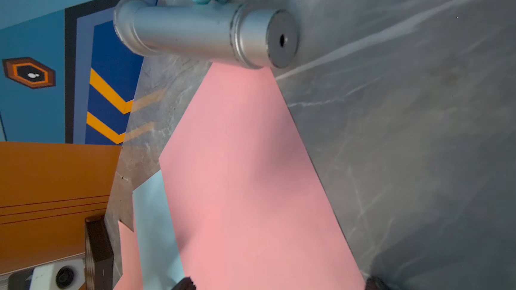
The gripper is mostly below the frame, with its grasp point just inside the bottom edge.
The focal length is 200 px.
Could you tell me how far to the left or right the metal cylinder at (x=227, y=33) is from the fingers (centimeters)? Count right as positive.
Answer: -3.1
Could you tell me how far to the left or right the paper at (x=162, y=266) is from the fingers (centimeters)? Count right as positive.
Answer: -17.3
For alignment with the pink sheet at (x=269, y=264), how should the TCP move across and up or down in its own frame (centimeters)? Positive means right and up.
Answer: -0.9, -3.2
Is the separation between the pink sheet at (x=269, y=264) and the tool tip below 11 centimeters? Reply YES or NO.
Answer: YES
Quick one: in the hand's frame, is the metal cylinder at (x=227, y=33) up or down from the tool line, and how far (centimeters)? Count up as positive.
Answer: 10.4
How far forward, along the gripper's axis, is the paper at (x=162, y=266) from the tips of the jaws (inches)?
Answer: 5.5
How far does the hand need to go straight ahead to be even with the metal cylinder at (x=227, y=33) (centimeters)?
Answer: 7.2
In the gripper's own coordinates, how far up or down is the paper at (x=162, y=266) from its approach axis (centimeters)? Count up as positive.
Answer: -15.5
